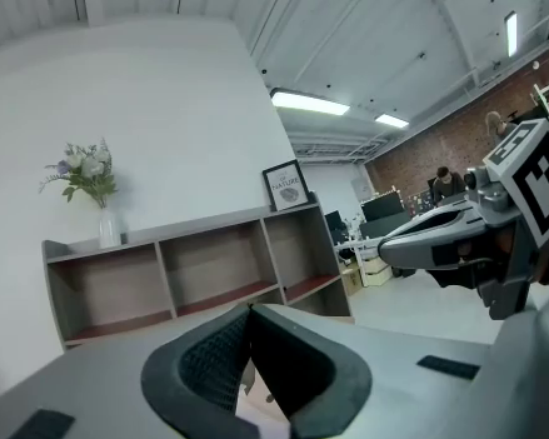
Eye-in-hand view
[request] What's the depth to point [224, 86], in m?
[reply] It's 0.86 metres away.
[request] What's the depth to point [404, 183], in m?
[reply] It's 5.19 metres away.
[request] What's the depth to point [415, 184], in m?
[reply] It's 4.94 metres away.
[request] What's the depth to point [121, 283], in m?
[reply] It's 0.47 metres away.
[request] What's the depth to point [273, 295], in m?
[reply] It's 0.62 metres away.
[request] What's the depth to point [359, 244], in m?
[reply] It's 3.15 metres away.
